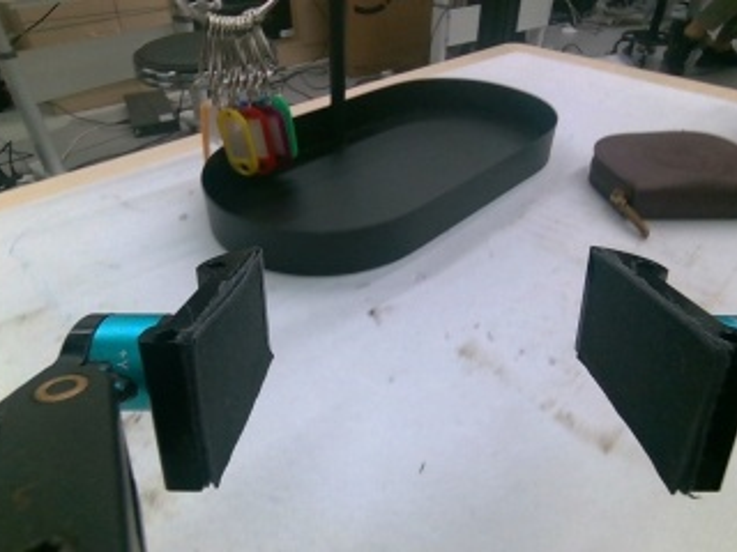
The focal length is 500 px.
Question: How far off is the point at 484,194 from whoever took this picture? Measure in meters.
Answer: 0.326 m or so.

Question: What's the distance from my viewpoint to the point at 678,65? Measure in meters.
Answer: Estimated at 2.720 m.

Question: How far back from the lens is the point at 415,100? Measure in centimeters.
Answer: That's 45.6 cm.

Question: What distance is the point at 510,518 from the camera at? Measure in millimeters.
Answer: Around 168 mm.

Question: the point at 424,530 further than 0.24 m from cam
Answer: No

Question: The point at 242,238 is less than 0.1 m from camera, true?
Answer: No

